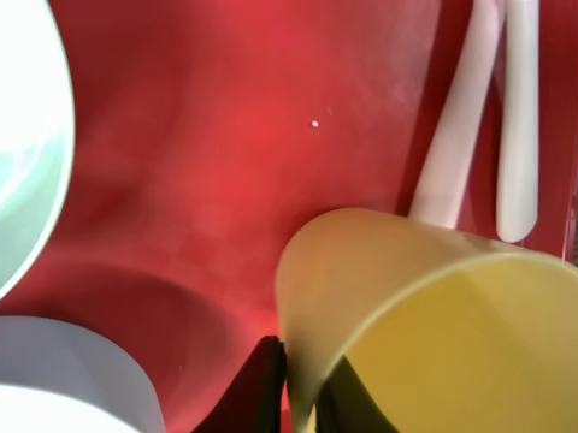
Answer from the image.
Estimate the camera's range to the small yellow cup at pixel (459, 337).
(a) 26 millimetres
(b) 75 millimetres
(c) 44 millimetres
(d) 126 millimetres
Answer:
(d) 126 millimetres
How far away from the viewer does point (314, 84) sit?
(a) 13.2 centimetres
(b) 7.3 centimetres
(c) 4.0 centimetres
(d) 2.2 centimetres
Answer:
(a) 13.2 centimetres
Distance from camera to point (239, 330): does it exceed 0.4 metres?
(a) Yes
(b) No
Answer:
(b) No
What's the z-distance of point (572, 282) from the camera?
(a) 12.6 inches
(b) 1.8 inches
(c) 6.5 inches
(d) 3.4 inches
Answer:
(d) 3.4 inches
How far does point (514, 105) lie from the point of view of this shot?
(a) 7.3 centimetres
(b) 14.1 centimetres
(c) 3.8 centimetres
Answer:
(b) 14.1 centimetres
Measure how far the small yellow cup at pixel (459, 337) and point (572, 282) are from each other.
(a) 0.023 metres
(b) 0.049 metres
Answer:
(b) 0.049 metres
